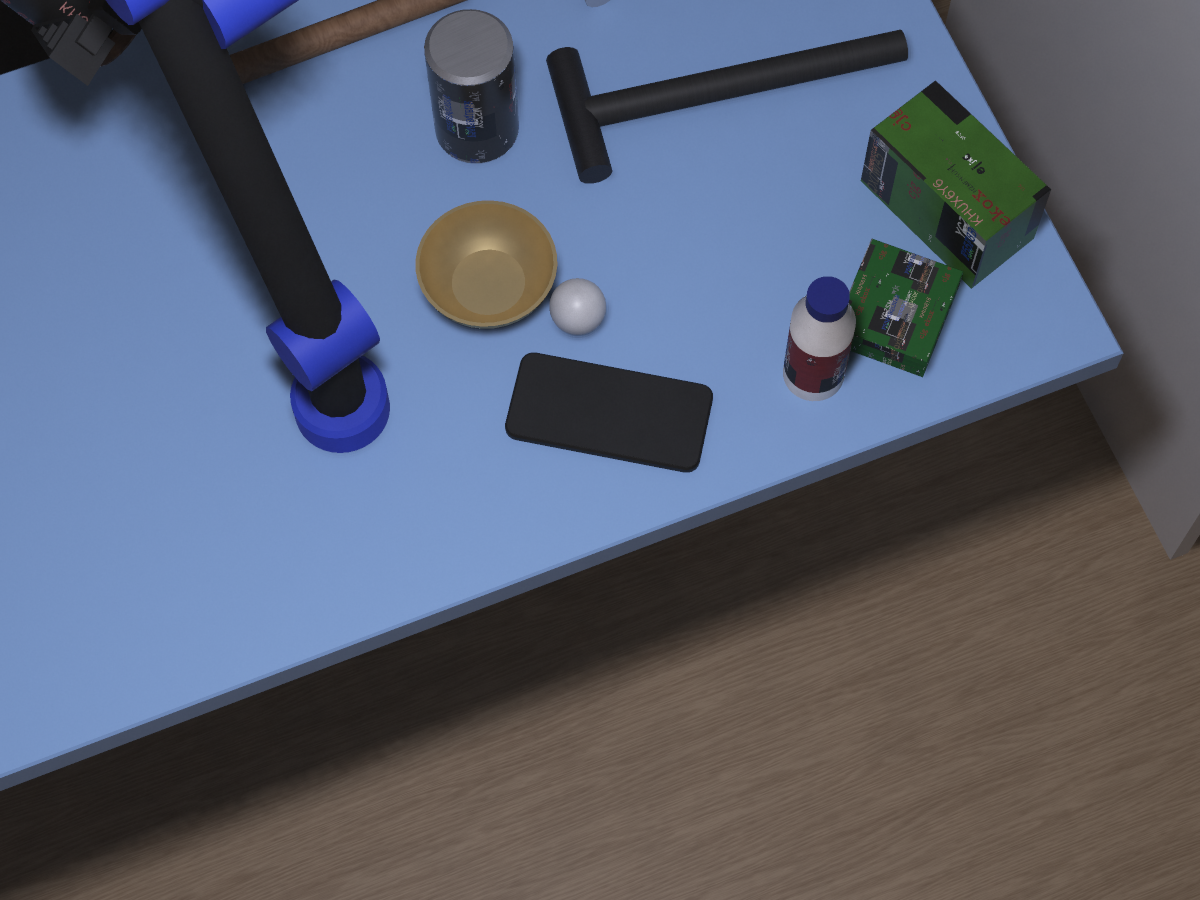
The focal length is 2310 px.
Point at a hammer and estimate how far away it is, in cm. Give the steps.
Position in the image: (696, 89)
Opposite edges: (562, 119), (840, 42)
Span in pixels = √((840 - 562)² + (119 - 42)²) = 288 px
Actual span ≈ 23.0 cm
Depth = focal length · actual span / span in pixels = 2310 · 23.0 / 288 = 184.5 cm
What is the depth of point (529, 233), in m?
1.756
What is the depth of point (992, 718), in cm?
225.7
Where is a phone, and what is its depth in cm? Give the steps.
Position in the image: (609, 412)
Opposite edges: (513, 393), (706, 430)
Span in pixels = √((706 - 513)² + (430 - 393)²) = 197 px
Actual span ≈ 14.7 cm
Depth = focal length · actual span / span in pixels = 2310 · 14.7 / 197 = 172.4 cm
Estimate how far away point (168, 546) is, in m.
1.681
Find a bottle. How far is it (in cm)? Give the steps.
Position in the image: (819, 340)
Opposite edges: (789, 332), (851, 344)
Span in pixels = √((851 - 789)² + (344 - 332)²) = 63 px
Actual span ≈ 4.5 cm
Depth = focal length · actual span / span in pixels = 2310 · 4.5 / 63 = 165.0 cm
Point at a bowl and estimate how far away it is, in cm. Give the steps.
Position in the image: (486, 264)
Opposite edges: (425, 233), (546, 294)
Span in pixels = √((546 - 425)² + (294 - 233)²) = 136 px
Actual span ≈ 10.3 cm
Depth = focal length · actual span / span in pixels = 2310 · 10.3 / 136 = 174.9 cm
